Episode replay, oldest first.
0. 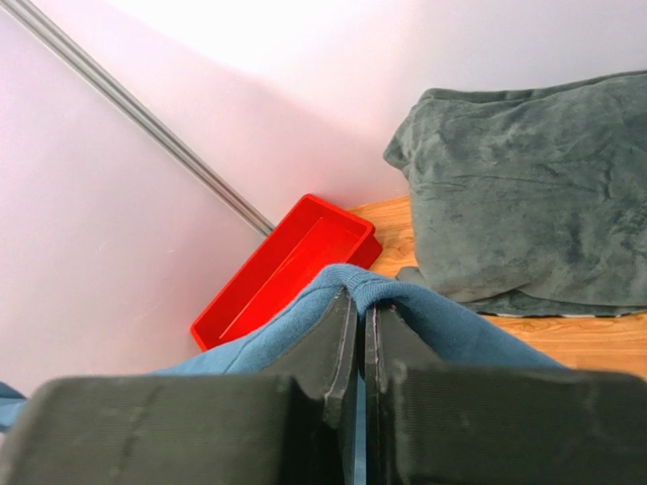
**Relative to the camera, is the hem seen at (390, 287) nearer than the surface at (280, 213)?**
yes

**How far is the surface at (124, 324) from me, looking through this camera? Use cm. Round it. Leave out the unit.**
100

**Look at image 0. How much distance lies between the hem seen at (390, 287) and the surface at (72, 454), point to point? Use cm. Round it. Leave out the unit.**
10

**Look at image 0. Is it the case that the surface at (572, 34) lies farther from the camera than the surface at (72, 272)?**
no

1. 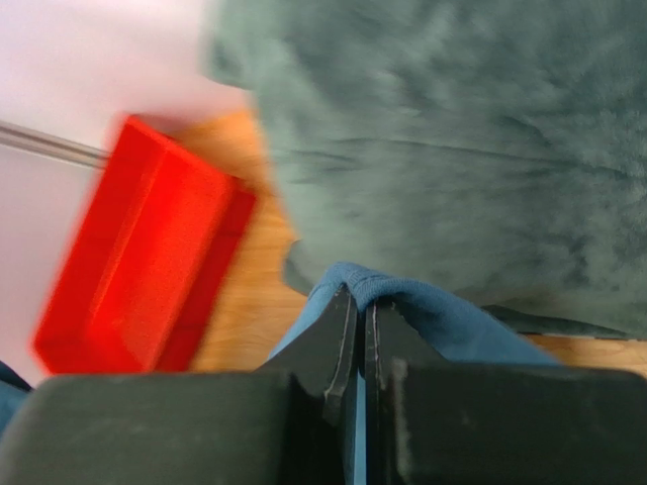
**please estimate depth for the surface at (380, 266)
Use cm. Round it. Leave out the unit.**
37

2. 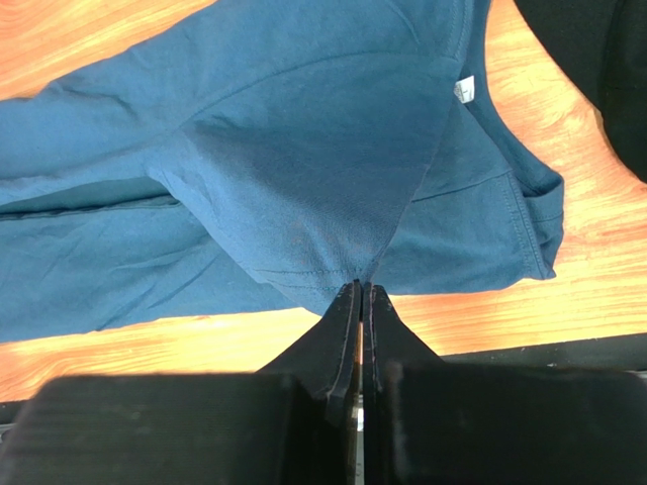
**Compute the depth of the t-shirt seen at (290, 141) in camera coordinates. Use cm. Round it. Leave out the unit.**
30

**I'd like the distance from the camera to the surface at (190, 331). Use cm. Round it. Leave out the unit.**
40

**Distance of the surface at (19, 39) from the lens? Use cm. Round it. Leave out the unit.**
37

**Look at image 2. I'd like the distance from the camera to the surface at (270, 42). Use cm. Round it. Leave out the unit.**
29

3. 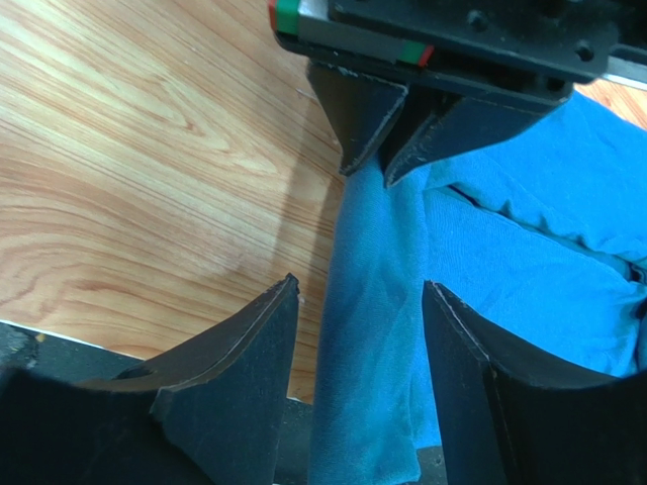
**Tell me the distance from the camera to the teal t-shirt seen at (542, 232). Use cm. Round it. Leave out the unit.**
26

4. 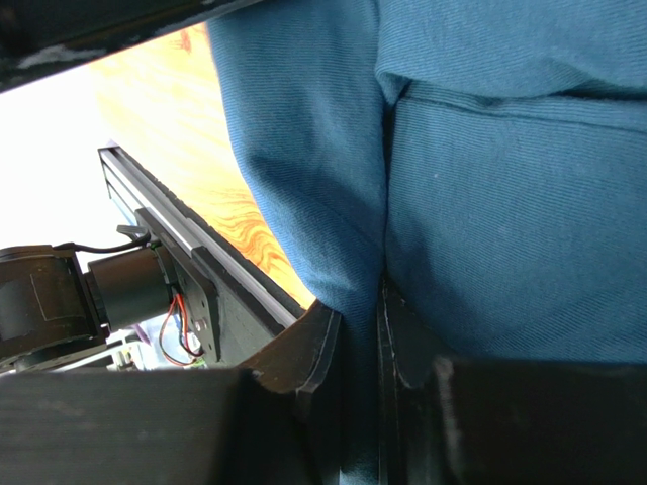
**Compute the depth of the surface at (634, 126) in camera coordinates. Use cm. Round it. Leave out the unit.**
7

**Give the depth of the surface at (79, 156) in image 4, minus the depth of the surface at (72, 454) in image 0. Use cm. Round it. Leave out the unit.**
61

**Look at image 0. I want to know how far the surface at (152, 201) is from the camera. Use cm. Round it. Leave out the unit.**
105

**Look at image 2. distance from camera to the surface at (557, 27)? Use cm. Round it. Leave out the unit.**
24

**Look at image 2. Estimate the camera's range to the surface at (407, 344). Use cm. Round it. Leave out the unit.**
9

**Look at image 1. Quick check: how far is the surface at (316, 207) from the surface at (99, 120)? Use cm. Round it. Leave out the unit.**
55

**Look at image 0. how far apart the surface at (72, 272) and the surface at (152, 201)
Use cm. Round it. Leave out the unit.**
23

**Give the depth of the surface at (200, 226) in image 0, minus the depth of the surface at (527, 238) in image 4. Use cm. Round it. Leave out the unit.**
106

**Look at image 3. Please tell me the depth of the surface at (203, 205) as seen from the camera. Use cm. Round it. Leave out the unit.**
16

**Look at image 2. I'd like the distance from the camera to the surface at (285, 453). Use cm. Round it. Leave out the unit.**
3

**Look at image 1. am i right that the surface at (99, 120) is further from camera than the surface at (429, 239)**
yes

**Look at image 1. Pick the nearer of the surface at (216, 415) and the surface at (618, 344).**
surface at (216, 415)

